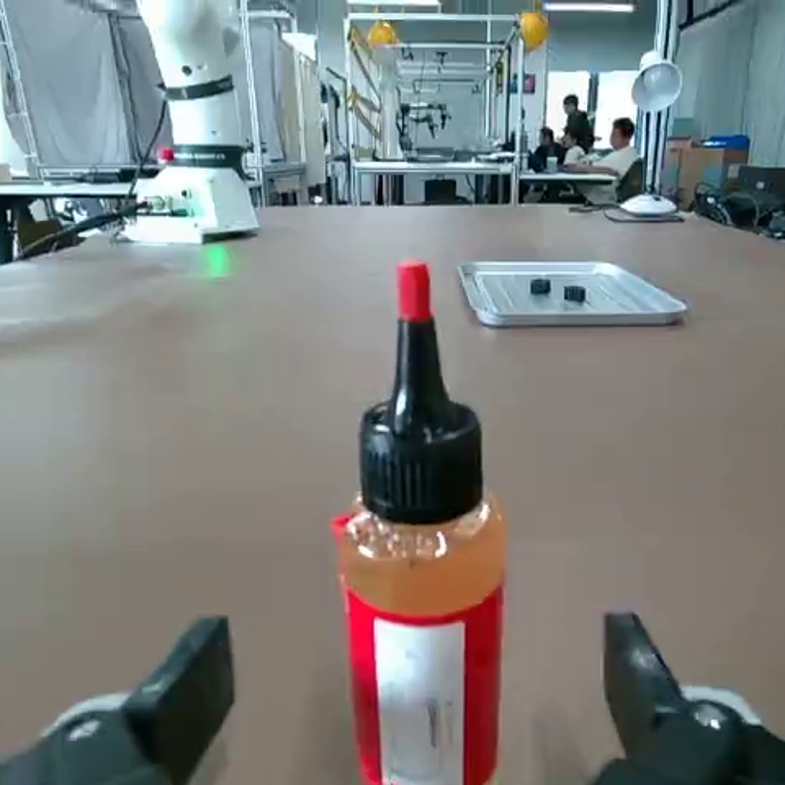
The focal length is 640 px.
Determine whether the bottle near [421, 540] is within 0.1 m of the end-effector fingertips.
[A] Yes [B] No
A
